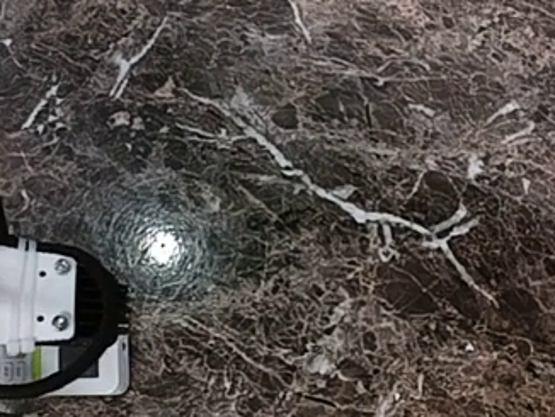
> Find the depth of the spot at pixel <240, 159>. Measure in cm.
It's 34.5 cm away.
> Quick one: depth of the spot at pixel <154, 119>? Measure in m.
Roughly 0.366 m.
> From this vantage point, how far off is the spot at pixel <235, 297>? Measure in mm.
Close to 317 mm.
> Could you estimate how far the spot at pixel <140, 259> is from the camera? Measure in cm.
Approximately 33.6 cm.
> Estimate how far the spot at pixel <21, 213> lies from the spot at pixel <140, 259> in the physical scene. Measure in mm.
Straight line: 99 mm.
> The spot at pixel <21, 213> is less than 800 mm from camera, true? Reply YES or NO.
YES
